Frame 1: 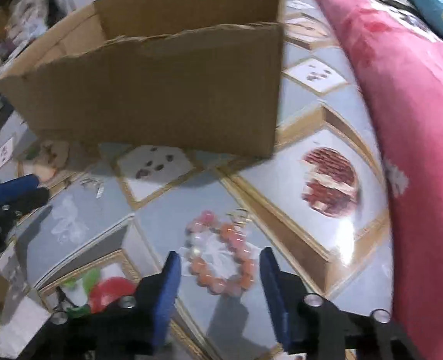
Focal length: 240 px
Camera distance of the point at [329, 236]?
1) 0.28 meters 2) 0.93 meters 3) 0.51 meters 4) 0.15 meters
4) 0.15 meters
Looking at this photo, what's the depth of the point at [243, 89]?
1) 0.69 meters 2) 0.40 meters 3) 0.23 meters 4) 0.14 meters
4) 0.14 meters
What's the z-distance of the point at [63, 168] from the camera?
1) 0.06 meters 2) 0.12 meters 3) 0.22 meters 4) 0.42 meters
3) 0.22 meters
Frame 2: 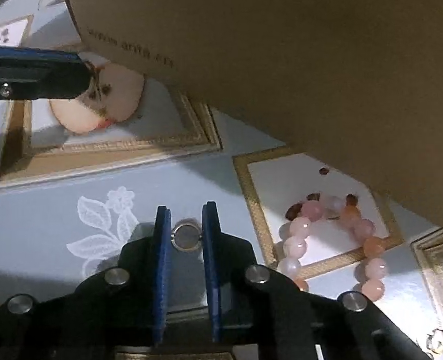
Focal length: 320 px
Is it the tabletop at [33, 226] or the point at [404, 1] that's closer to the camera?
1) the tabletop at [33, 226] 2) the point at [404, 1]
2) the point at [404, 1]
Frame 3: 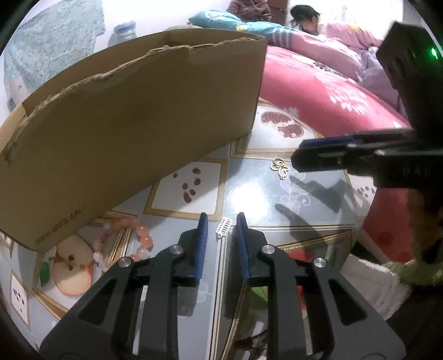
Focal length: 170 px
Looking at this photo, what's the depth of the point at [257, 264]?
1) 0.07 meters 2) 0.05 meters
1) 0.07 meters
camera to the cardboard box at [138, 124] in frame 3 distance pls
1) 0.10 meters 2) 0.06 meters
1) 0.10 meters
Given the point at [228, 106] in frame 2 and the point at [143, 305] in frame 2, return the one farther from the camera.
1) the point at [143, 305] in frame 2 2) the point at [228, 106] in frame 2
2) the point at [228, 106] in frame 2
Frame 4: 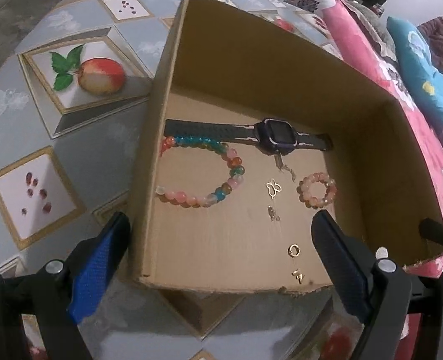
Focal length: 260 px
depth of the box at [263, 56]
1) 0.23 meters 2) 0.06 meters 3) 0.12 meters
1) 0.23 meters
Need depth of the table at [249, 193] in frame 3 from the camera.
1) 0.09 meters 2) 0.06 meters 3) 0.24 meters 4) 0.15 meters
4) 0.15 meters
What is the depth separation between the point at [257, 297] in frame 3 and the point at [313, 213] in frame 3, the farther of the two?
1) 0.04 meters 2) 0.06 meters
1) 0.04 meters
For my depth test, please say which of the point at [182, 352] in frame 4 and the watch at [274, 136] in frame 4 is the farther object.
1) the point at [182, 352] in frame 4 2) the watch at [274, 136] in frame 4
2) the watch at [274, 136] in frame 4
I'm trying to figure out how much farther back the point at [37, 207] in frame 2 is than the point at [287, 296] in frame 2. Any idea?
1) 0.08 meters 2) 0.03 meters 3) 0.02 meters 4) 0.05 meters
1) 0.08 meters
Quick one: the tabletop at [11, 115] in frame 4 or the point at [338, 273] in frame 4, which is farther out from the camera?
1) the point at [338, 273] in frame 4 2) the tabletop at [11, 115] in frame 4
2) the tabletop at [11, 115] in frame 4
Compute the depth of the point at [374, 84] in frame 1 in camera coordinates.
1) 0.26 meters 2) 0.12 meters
1) 0.26 meters
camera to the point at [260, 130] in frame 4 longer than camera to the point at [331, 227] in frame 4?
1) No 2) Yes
2) Yes
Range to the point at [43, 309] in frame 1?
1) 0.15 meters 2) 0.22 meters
1) 0.15 meters
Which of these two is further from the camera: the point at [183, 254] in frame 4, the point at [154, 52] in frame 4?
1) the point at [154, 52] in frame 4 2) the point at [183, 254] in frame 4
1) the point at [154, 52] in frame 4
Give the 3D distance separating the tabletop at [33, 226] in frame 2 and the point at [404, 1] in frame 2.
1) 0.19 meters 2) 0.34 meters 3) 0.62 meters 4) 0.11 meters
1) 0.19 meters
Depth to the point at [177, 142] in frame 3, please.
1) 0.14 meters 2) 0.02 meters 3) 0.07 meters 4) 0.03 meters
1) 0.14 meters
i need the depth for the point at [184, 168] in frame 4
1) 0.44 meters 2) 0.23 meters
2) 0.23 meters
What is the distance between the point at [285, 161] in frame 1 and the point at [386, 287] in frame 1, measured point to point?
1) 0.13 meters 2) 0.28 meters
1) 0.13 meters
